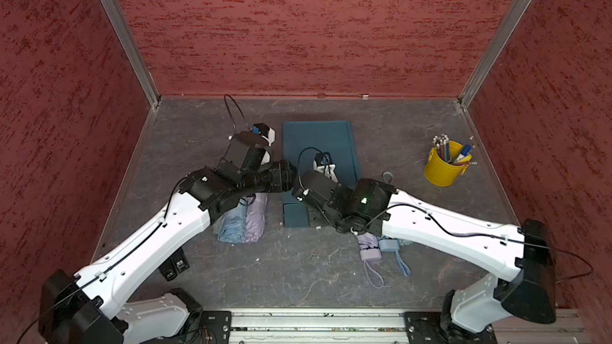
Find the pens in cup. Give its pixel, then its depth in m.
(441, 142), 0.894 m
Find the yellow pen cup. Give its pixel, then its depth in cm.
(438, 171), 94.9 cm
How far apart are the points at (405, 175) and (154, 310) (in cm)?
77.3
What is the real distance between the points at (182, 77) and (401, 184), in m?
0.851
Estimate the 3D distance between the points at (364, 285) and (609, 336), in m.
0.521
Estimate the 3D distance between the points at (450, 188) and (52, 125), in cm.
109.1
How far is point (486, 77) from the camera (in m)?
1.144
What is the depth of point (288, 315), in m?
0.788
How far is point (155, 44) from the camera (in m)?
1.087
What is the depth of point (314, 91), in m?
1.260
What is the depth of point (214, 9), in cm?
98.4
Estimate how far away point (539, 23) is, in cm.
90.3
